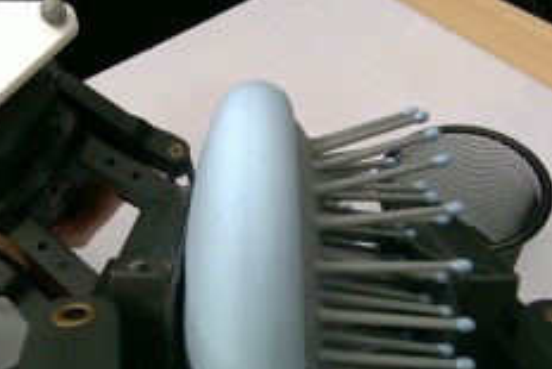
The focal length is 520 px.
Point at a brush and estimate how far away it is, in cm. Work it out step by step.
Location: (331, 329)
Edges: (186, 277), (515, 277)
Apparent size = 515 − 186 = 329 px
Actual size ≈ 4.8 cm
Depth = focal length × actual size / apparent size = 520 × 4.8 / 329 = 7.6 cm
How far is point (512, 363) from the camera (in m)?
0.070
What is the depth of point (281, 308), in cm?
6.9
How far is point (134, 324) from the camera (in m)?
0.076
